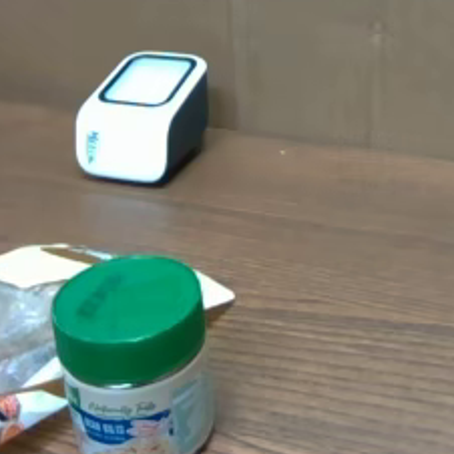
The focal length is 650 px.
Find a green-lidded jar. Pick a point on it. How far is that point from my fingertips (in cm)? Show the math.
Where the fingertips would meet: at (322, 407), depth ≈ 9.5 cm
Green-lidded jar: at (131, 304), depth ≈ 28.8 cm
Ahead = object depth - fingertip depth = 28.8 - 9.5 = 19.3 cm
Right of the fingertips ≈ -8.5 cm
Down from the fingertips ≈ 2.5 cm
Distance = √(ahead² + right² + down²) = √(19.3² + (-8.5)² + 2.5²) = 21.2 cm
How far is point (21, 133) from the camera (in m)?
0.690
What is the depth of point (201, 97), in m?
0.620
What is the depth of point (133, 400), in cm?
27.6
